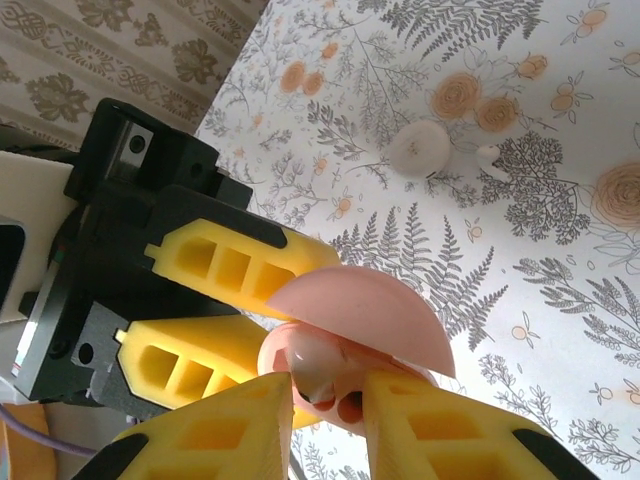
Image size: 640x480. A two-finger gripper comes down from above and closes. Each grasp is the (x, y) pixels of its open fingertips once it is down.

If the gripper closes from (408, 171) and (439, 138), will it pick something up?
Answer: No

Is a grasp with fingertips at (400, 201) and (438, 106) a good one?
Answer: Yes

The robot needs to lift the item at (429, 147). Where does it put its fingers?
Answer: [[394, 186], [455, 121]]

